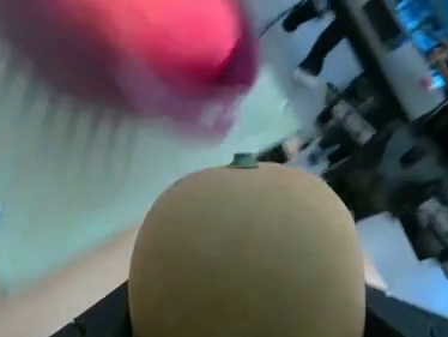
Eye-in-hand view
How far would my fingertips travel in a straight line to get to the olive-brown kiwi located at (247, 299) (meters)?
0.042
